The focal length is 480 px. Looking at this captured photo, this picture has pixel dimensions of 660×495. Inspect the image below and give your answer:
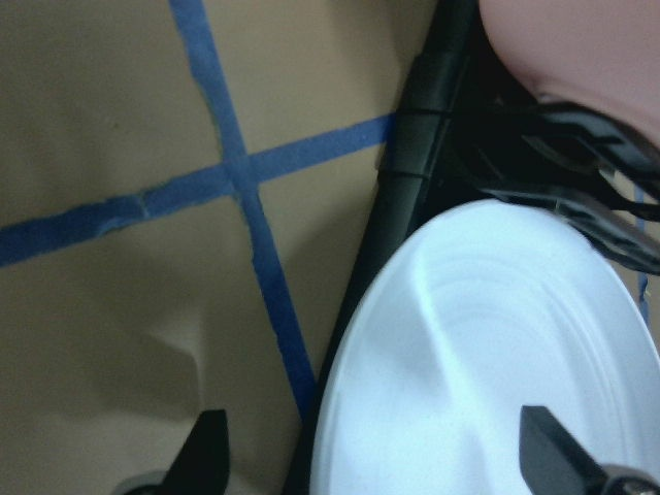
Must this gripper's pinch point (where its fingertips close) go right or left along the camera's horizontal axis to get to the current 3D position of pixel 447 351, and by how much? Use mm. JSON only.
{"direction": "right", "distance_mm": 31}

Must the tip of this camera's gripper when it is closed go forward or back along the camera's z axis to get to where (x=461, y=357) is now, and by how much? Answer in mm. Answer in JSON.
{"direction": "forward", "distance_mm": 27}

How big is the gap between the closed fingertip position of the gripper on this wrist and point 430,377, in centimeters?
3.2

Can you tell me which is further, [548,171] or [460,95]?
[548,171]

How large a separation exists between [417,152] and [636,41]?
0.261ft

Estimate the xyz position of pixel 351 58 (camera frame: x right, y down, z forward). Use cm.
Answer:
(0.6, -6.8, 16.9)

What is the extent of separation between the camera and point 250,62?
0.150 metres

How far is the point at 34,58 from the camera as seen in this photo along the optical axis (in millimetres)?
120

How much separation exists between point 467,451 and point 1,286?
0.173m

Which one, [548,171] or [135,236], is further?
[548,171]

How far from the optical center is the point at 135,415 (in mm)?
145

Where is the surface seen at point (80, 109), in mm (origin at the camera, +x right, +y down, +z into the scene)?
(-67, -37, 127)

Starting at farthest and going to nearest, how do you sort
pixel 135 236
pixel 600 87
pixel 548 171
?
pixel 548 171, pixel 135 236, pixel 600 87

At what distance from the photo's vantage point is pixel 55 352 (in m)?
0.131

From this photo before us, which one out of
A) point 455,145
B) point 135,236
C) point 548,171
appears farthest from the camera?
point 548,171

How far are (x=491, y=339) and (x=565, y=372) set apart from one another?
2.02 inches

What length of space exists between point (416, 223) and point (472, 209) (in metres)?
0.020

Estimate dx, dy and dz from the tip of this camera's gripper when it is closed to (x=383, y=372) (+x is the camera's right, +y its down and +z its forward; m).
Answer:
(0.005, -0.015, 0.005)

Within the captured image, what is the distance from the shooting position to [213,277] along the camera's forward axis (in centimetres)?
15.3

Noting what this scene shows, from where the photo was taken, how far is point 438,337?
17.9 cm

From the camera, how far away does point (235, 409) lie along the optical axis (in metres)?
0.163

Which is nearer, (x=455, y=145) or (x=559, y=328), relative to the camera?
(x=455, y=145)

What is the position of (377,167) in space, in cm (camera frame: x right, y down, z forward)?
(1.7, -3.1, 18.1)

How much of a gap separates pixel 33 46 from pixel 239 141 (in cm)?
5.8

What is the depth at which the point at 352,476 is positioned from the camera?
15.9 cm

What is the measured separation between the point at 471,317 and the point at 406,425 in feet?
0.161

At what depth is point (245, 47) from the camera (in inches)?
5.85
